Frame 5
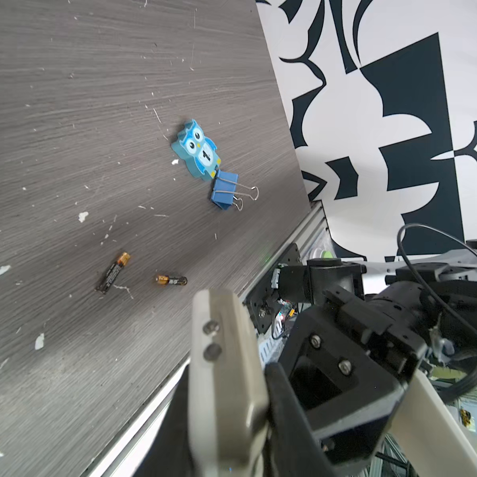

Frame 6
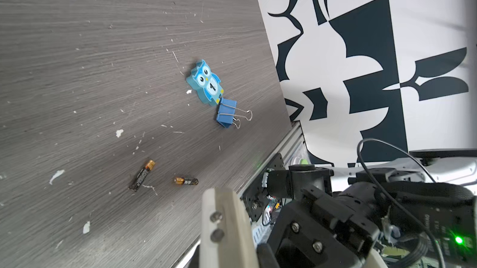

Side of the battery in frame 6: left.
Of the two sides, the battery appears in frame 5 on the left.
